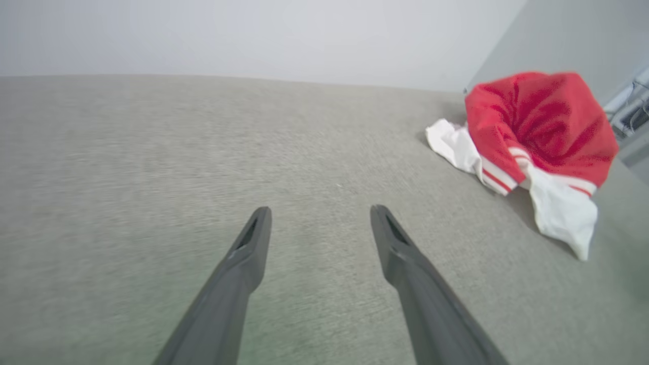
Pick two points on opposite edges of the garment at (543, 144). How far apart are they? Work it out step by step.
Actual size ≈ 13.4 cm
Opposite edges: (505, 195), (588, 87)
Size in pixels = √((588 − 505)² + (195 − 87)²) = 136 px
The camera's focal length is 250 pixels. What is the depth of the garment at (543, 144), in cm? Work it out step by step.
Depth = focal length × actual size ÷ size in pixels = 250 × 13.4 ÷ 136 = 24.6 cm
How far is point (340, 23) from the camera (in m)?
0.432
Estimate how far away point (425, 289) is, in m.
0.066
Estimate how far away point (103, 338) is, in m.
0.115
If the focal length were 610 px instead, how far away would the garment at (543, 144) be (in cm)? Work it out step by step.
Depth = focal length × actual size ÷ size in pixels = 610 × 13.4 ÷ 136 = 60.1 cm
